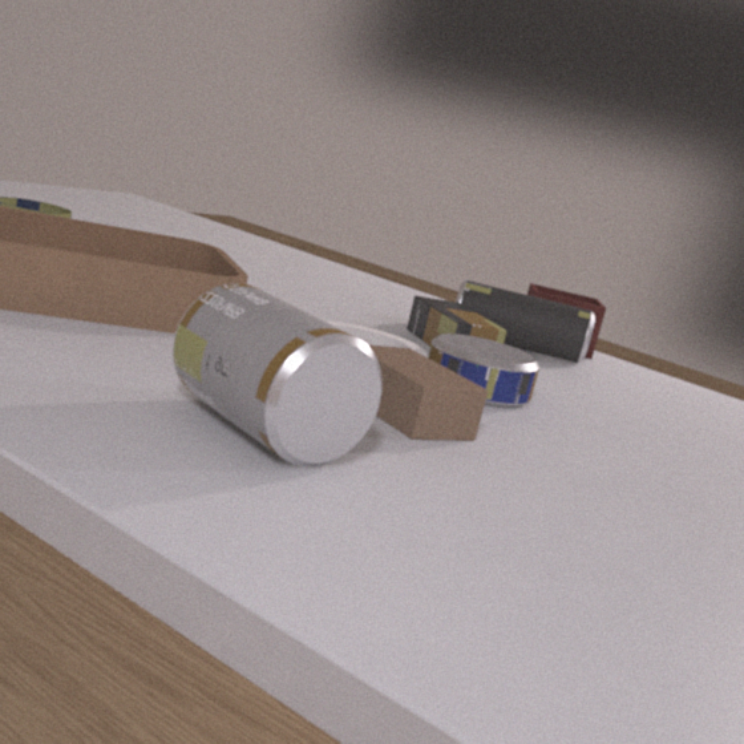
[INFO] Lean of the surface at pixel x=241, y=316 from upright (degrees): 49
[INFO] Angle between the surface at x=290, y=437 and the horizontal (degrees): 90
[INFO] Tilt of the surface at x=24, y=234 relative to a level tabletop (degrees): 90
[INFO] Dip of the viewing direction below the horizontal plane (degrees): 13
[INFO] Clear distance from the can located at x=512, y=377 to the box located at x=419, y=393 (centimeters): 5
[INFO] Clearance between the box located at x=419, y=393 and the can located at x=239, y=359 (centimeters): 6
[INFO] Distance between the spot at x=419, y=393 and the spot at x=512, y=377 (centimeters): 15
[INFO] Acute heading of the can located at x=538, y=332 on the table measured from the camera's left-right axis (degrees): 10
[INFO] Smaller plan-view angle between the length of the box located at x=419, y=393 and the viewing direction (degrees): 35
